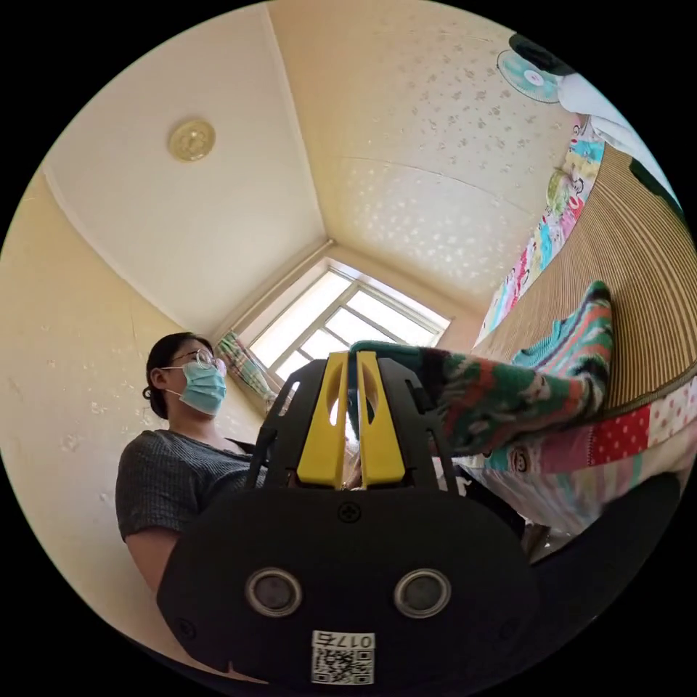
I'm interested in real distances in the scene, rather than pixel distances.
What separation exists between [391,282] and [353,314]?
2.153ft

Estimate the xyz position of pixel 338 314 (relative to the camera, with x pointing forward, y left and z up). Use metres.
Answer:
(2.803, 0.124, 0.567)

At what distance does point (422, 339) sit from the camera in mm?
2357

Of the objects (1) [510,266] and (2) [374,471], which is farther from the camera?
(1) [510,266]

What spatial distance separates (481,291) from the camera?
1.885m

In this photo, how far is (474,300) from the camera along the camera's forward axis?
203.0cm

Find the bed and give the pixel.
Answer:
(646, 290)

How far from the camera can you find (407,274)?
245.9 centimetres

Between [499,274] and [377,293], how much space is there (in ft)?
5.059

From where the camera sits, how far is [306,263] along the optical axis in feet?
9.337

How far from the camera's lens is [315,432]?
72mm

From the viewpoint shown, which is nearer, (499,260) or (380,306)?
(499,260)

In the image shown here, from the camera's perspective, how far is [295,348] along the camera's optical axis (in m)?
2.611

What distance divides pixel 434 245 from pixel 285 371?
2.242 meters

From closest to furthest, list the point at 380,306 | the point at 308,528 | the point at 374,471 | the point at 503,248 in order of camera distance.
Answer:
the point at 308,528 < the point at 374,471 < the point at 503,248 < the point at 380,306

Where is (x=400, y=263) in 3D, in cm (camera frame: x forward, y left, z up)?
(238.3, -67.0, 114.8)

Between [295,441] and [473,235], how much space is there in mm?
2138

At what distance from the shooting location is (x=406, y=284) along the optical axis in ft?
7.943
